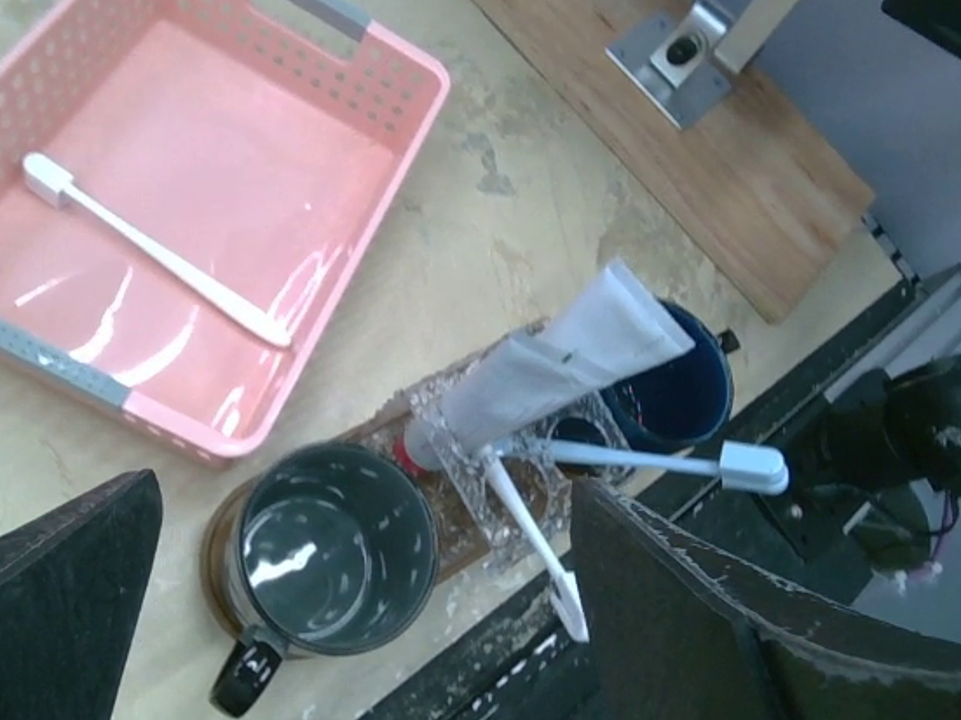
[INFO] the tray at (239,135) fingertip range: 0.418 metres
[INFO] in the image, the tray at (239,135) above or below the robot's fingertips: above
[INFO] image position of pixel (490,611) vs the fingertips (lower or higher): lower
